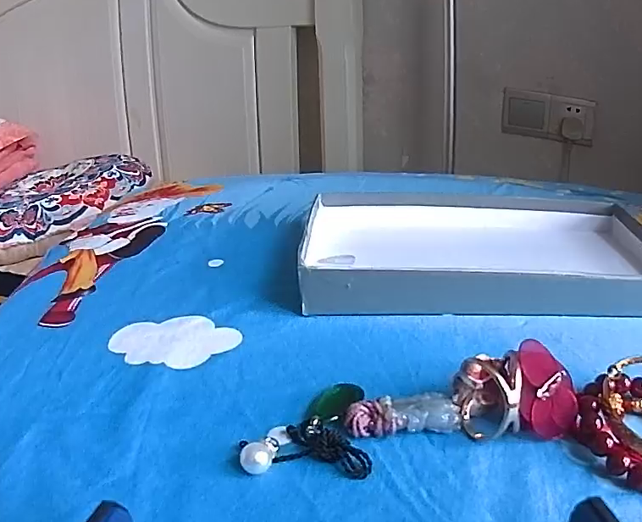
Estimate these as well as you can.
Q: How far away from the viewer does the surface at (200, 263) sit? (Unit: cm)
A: approx. 43.3 cm
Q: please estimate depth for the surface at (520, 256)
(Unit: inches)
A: approx. 16.2 in
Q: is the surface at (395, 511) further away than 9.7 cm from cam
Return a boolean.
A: true
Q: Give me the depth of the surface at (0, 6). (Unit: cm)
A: approx. 109.1 cm
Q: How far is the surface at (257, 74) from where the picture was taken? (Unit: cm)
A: approx. 99.0 cm
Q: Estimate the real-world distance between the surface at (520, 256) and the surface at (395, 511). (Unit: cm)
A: approx. 28.0 cm
